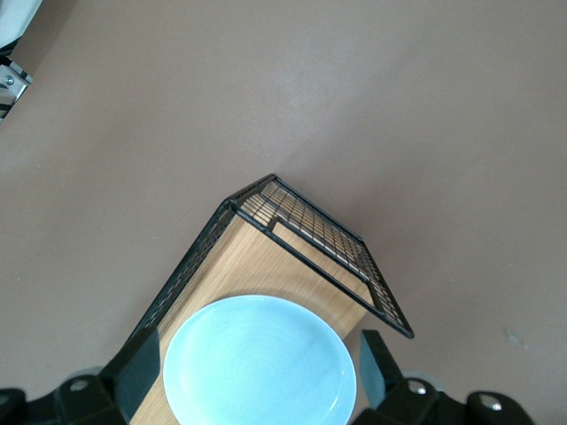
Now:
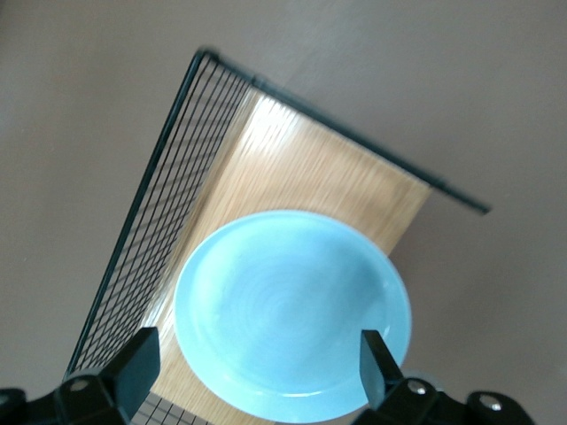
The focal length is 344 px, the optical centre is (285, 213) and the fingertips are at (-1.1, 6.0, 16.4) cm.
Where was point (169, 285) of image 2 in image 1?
[169, 329]
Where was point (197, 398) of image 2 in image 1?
out of view
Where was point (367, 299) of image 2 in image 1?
[324, 369]
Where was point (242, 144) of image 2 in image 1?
[238, 238]
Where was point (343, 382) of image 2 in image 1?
out of view
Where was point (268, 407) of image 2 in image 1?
out of view
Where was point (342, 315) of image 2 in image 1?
[303, 379]
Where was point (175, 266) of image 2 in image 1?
[175, 318]
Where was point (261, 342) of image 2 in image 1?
[234, 393]
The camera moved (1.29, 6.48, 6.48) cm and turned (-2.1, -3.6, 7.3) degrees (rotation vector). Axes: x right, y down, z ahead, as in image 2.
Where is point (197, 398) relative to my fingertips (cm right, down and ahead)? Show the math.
Match in image 1: out of view, so can't triangulate
Estimated depth ≈ 31.7 cm
Right of the camera ≈ -8.3 cm
Down from the camera ≈ 17.3 cm
Offset = (right, down, depth) − fingertips = (-8.3, 17.3, 31.7) − (-1.1, 6.0, 16.4) = (-7.2, 11.3, 15.3) cm
Between the fingers? no
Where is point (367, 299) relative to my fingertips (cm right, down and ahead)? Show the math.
Match in image 1: (324, 369)
Lens distortion: small
Corrected for the turn = (324, 369) rotated by (2.1, 3.6, -7.3) degrees = (364, 348)
Shift in y = 348 − 299 = 49 px
Pixels from centre = 348 − 213 = 135 px
Depth = (focal length × move down − pixels from centre × move ahead) / shift = (344 × 6.48 − 135 × 6.48) / 49 = (2229.12 − 874.8) / 49 = 1354.32 / 49 = 27.6 cm
Right of the camera = (x − centre x) × depth / focal length = (367 − 285) × 27.6 / 344 = 6.6 cm
Down from the camera = (y − centre y) × depth / focal length = (299 − 213) × 27.6 / 344 = 6.9 cm
Offset = (right, down, depth) − fingertips = (6.6, 6.9, 27.6) − (-1.1, 6.0, 16.4) = (7.7, 0.9, 11.2) cm
Between the fingers? no
